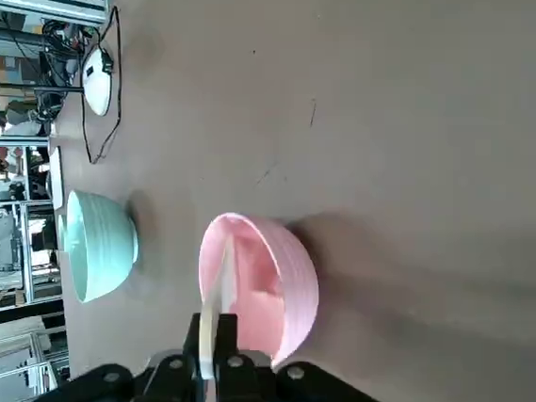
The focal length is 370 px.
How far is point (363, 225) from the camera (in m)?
0.242
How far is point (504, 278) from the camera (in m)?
0.175
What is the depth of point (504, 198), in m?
0.172
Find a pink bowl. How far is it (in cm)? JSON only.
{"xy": [259, 289], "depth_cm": 31.9}
